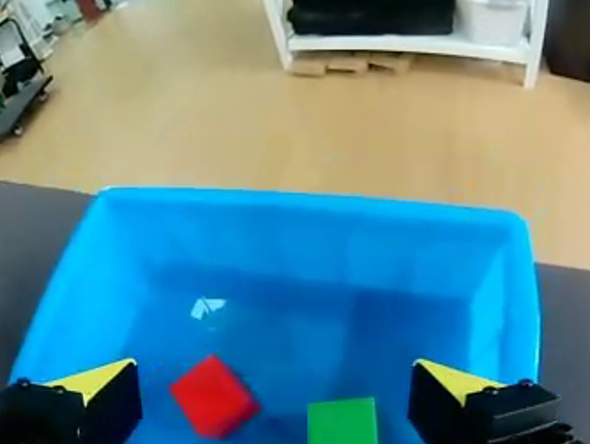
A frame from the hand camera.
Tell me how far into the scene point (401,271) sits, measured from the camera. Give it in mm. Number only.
180

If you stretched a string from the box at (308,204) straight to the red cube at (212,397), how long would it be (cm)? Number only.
10.5

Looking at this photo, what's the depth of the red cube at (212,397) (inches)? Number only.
6.6

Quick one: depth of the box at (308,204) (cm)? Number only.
16.4

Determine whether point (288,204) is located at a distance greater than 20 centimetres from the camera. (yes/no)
no

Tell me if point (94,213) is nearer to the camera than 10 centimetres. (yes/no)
no

